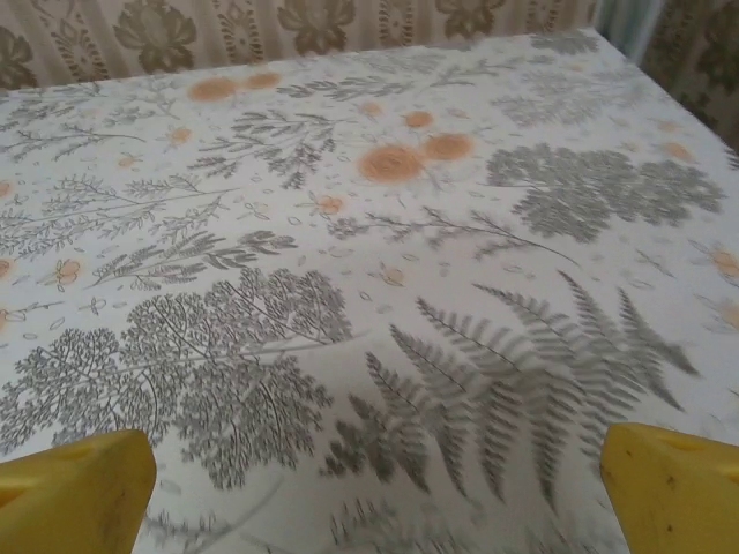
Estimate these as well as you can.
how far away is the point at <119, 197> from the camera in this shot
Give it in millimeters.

279 mm

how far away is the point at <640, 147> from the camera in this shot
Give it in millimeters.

288 mm

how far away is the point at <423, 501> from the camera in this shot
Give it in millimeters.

158 mm

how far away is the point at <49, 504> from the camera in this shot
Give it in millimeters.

66 mm

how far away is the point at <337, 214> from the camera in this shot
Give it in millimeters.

260 mm

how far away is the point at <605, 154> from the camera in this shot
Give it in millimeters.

285 mm

